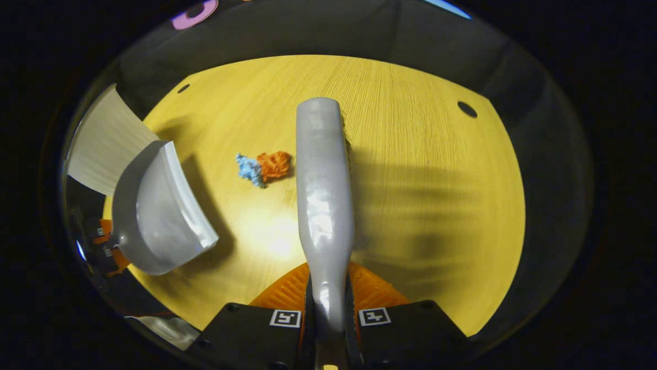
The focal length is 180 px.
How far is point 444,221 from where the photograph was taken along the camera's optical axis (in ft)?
0.621

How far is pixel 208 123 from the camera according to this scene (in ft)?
0.881

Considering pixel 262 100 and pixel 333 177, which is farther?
pixel 262 100

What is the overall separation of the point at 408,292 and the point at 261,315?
0.593 ft

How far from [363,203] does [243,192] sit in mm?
154

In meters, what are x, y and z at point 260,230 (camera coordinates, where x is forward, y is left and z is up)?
(0.205, 0.084, -0.062)

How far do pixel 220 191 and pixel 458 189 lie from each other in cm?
33.1

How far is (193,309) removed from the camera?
167mm

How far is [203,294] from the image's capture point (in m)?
0.179

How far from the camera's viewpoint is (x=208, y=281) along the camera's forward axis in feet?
0.609

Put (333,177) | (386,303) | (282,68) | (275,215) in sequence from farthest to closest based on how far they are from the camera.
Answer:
(282,68)
(275,215)
(333,177)
(386,303)

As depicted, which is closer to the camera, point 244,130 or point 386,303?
point 386,303

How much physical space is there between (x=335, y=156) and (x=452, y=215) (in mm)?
182

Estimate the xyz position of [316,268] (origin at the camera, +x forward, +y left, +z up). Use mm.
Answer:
(95, 6, -55)

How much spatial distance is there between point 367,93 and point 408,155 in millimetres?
145

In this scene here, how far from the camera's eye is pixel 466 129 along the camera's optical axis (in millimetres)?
238

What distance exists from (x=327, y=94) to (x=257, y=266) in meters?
0.309

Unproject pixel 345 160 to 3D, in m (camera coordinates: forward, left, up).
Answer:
(0.119, -0.011, 0.018)

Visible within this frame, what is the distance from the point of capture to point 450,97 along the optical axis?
272mm

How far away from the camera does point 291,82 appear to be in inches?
11.46

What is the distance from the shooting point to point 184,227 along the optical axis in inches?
8.49

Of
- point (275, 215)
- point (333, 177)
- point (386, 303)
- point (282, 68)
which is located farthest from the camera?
point (282, 68)

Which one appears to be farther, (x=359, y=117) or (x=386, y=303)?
(x=359, y=117)
